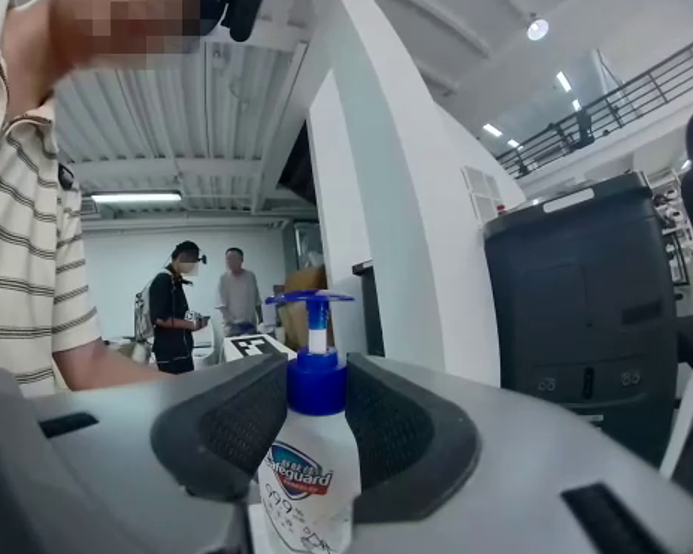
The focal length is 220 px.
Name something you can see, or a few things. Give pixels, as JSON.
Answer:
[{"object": "white plastic soap dispenser", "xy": [302, 498]}]

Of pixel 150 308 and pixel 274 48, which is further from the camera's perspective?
pixel 150 308

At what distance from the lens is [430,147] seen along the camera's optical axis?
54.1 centimetres

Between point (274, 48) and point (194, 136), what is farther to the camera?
point (194, 136)

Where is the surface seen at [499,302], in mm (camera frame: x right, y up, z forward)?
(447, -84, 615)

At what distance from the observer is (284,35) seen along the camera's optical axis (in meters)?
0.886

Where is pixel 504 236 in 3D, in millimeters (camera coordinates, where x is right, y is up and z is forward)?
(444, 99, 572)

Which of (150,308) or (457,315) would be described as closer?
(457,315)

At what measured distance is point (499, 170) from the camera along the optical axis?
9.514 feet

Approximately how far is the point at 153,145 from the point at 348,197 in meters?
2.186

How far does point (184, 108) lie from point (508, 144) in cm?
619.1

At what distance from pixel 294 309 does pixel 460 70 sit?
5.814m

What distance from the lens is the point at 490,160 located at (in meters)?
2.794

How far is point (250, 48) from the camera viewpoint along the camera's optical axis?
1006 millimetres

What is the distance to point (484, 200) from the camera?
2.245 metres

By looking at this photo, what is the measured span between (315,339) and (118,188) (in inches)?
145.86

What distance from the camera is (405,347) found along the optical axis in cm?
56.9

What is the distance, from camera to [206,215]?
129.07 inches
